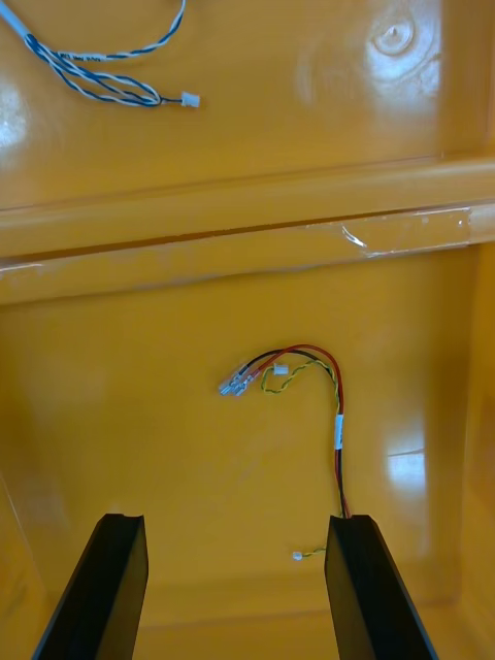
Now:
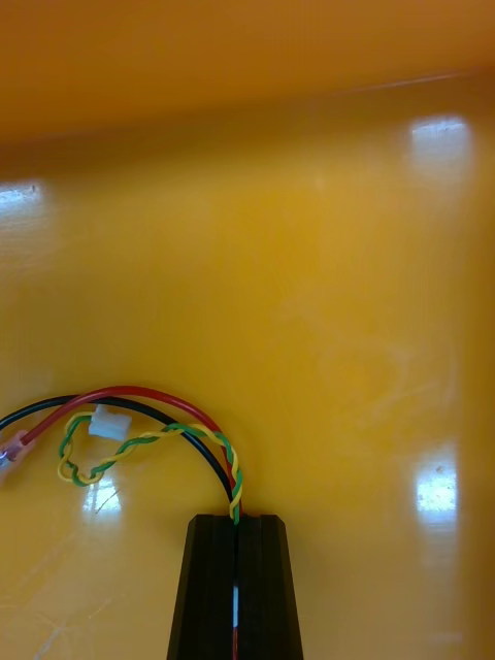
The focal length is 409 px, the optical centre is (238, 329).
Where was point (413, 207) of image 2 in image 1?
[410, 278]
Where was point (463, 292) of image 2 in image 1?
[428, 306]
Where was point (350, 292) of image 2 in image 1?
[388, 307]
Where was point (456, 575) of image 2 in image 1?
[428, 423]
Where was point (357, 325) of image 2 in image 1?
[390, 319]
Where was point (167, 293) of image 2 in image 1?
[321, 309]
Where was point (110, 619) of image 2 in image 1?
[278, 454]
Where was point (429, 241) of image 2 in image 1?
[416, 289]
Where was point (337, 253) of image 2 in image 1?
[384, 293]
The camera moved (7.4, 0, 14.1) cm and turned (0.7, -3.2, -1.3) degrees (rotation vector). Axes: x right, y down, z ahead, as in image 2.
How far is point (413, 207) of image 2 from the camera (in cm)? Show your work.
Same point in image 1: (410, 278)
Lens distortion: small
Without the rotation = (410, 278) rotated by (-0.7, 3.2, 1.3) degrees = (438, 286)
Shift in y = 286 - 207 = 79 px
Pixels from centre = 286 - 329 = -43 px
Depth = (focal length * move down - pixels from centre * move ahead) / shift = (409 * 0 - (-43) * 14.1) / 79 = (0 - (-606.3)) / 79 = 606.3 / 79 = 7.7 cm
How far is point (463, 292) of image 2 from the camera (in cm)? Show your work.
Same point in image 1: (428, 306)
Lens distortion: small
Without the rotation = (428, 306) rotated by (-0.7, 3.2, 1.3) degrees = (457, 315)
Shift in y = 315 - 292 = 23 px
Pixels from centre = 315 - 329 = -14 px
Depth = (focal length * move down - pixels from centre * move ahead) / shift = (409 * 0 - (-14) * 14.1) / 23 = (0 - (-197.4)) / 23 = 197.4 / 23 = 8.6 cm
